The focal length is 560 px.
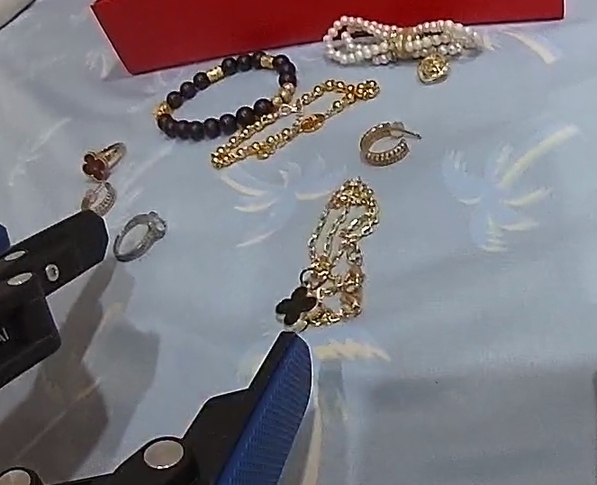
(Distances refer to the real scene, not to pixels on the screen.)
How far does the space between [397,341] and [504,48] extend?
0.132 m

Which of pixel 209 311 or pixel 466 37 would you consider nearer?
pixel 209 311

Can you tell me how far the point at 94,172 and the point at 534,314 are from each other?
20.2cm

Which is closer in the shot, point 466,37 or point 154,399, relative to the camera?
point 154,399

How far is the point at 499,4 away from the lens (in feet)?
0.679

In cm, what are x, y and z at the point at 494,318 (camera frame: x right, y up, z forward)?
(5.0, -2.0, 13.6)

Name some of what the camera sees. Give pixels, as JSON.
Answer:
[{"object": "black clover necklace", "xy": [335, 260]}]

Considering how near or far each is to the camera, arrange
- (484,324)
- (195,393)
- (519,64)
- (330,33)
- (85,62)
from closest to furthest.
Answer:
(484,324) < (195,393) < (519,64) < (330,33) < (85,62)

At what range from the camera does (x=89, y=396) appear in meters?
0.175

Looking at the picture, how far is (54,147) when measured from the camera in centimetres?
29.3

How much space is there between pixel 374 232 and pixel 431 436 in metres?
0.067

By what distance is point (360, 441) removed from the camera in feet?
0.430

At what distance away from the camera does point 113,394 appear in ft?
0.563

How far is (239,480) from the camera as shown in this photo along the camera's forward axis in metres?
0.082

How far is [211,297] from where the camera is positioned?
0.590 ft

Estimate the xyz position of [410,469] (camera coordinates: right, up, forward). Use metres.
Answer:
(0.024, -0.054, 0.122)

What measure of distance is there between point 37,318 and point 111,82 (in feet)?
0.743

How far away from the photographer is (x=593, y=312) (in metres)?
0.125
